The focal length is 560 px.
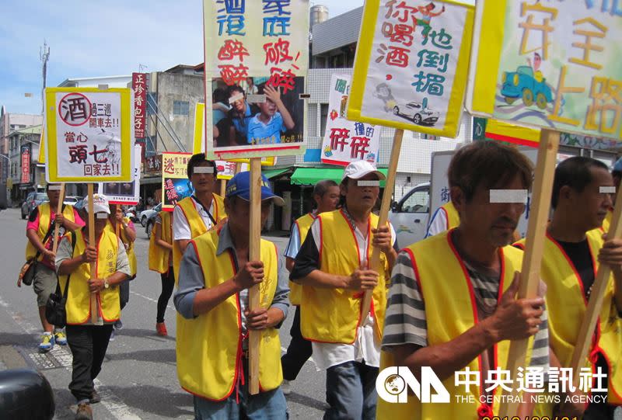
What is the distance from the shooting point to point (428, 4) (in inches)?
119

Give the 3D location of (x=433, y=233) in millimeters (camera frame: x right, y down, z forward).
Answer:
(974, 186, 4480)

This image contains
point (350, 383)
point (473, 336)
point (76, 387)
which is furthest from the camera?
point (76, 387)

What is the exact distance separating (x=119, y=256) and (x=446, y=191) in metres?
5.62

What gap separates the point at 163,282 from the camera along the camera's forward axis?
6.91 meters

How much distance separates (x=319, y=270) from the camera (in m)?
3.45

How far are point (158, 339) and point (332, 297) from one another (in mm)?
4033

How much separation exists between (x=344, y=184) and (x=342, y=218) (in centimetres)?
25

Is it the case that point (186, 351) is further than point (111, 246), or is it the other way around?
point (111, 246)

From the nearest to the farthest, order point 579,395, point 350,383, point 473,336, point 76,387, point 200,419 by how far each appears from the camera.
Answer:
1. point 473,336
2. point 579,395
3. point 200,419
4. point 350,383
5. point 76,387

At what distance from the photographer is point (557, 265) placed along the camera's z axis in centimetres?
238

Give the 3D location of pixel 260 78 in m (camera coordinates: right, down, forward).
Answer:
(-0.27, -0.71, 3.03)

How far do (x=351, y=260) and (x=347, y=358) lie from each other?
1.93 feet

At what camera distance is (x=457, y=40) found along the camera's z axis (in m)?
3.02

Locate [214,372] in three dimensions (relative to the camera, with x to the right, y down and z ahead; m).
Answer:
(-0.46, 0.77, 2.67)

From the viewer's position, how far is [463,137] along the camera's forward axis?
25359 mm

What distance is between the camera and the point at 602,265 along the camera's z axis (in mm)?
2195

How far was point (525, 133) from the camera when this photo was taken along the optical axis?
12.8ft

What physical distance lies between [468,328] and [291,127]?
5.59 feet

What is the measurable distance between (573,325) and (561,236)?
0.41 metres

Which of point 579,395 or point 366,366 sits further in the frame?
point 366,366

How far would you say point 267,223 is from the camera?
26.8m
